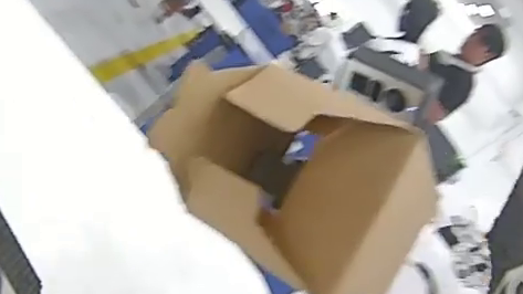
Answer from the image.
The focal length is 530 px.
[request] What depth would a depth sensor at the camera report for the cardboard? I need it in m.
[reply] 0.219 metres
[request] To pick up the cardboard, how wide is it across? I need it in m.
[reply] 0.080 metres
